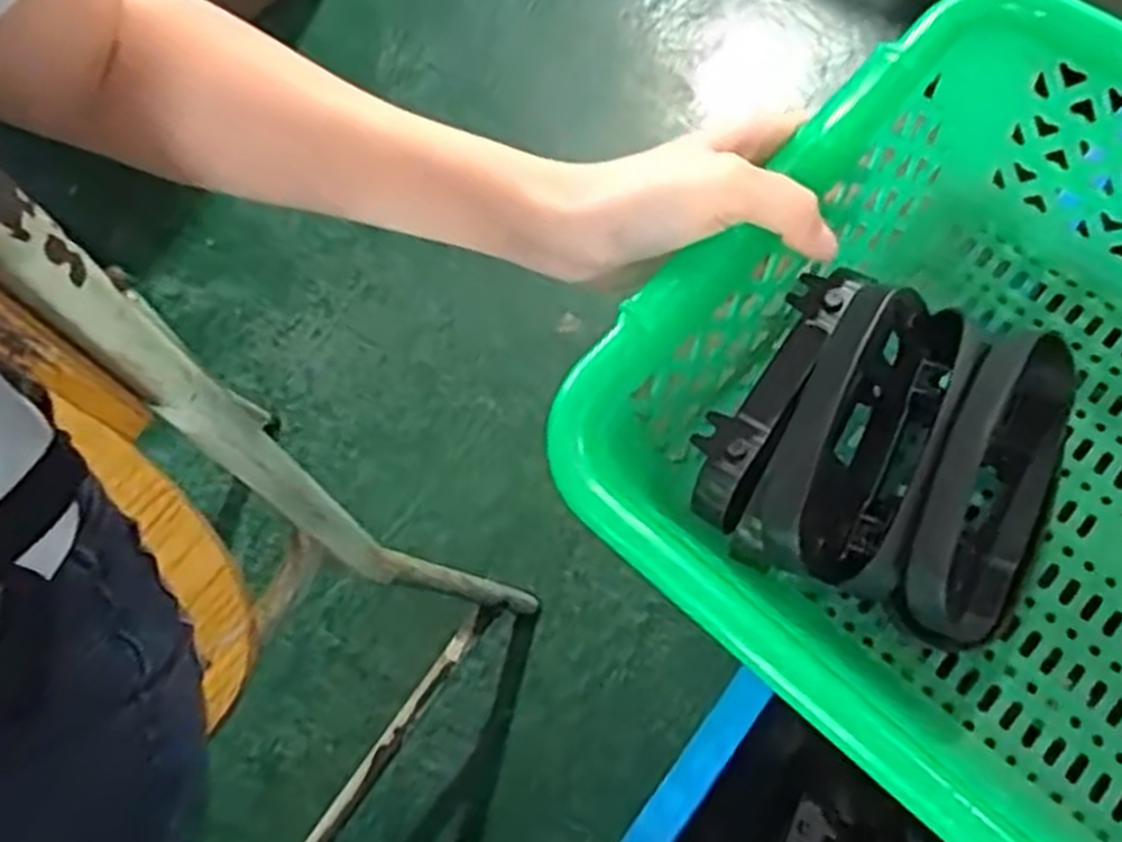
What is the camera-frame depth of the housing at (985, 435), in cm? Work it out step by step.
Opposite edges: (1042, 333), (939, 646)
True size across the line of sight ≈ 12.1 cm
Size in pixels = √((1042 − 939)² + (646 − 333)²) = 330 px
Focal length ≈ 900 px
Distance from the camera = focal length × true size ÷ size in pixels = 900 × 12.1 ÷ 330 = 33.0 cm
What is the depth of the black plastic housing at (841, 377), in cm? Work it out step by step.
Opposite edges: (875, 283), (796, 572)
True size across the line of sight ≈ 11.1 cm
Size in pixels = √((875 − 796)² + (572 − 283)²) = 300 px
Distance from the camera = focal length × true size ÷ size in pixels = 900 × 11.1 ÷ 300 = 33.3 cm
